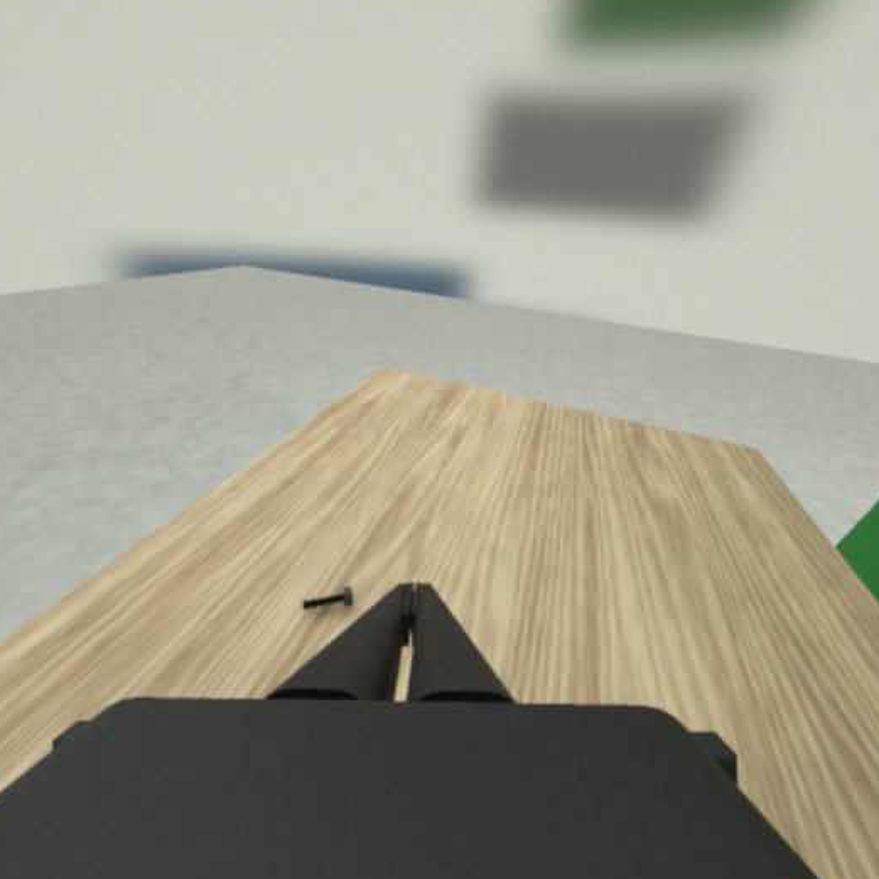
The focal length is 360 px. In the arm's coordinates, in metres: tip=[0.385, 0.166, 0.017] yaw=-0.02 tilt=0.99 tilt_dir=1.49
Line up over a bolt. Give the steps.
Bolt: at (331, 599)
Where the gripper would land if it went straight down: (406, 683)
Offset right in the image ~ -0.050 m
Offset up in the image ~ 0.041 m
Image right, in the arm's axes = (cos(yaw), sin(yaw)) = (cos(-0.02), sin(-0.02)) = (1.000, -0.020)
Image up, in the arm's axes = (-sin(yaw), cos(yaw)) = (0.020, 1.000)
Move = offset right * image right + offset up * image up = -0.050 * (1.000, -0.020) + 0.041 * (0.020, 1.000) = (-0.049, 0.042) m
New position = tip + move = (0.385, 0.166) + (-0.049, 0.042) = (0.336, 0.208) m
Length of the move = sqrt((-0.049)**2 + 0.042**2) = 0.065 m
Already lined up (within 0.02 m)? 0.065 >= 0.02, so no
